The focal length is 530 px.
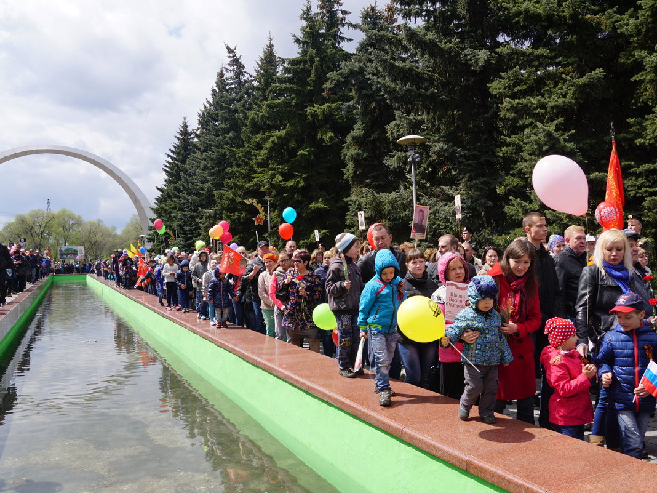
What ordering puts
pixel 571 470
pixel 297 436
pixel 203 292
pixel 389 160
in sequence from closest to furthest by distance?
pixel 571 470 → pixel 297 436 → pixel 203 292 → pixel 389 160

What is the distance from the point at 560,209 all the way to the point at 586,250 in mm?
501

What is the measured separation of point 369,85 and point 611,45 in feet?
39.0

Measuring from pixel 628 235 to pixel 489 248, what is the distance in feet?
4.92

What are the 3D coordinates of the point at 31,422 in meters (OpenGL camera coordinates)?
(-3.87, -2.29, -6.88)

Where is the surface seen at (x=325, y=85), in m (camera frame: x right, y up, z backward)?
(-0.20, 9.47, -31.22)

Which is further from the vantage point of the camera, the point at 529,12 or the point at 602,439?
the point at 529,12

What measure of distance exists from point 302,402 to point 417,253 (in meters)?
1.95

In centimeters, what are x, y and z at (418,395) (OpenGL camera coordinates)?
(84, -139, -495)

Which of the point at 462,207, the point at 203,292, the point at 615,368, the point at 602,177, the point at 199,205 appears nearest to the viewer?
the point at 615,368

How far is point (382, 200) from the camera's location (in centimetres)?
2148

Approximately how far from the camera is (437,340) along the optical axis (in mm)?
5492

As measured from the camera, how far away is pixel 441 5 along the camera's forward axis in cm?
1969

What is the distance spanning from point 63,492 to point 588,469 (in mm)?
4265

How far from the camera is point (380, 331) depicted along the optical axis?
16.1 ft

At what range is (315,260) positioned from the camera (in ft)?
33.7

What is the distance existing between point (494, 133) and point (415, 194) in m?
5.53

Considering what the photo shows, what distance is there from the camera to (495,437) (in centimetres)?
372

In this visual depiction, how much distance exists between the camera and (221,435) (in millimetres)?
6219

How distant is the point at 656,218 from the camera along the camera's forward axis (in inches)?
537

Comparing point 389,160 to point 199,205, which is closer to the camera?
point 389,160

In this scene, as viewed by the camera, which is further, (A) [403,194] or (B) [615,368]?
(A) [403,194]

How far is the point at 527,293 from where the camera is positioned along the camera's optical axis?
438 centimetres
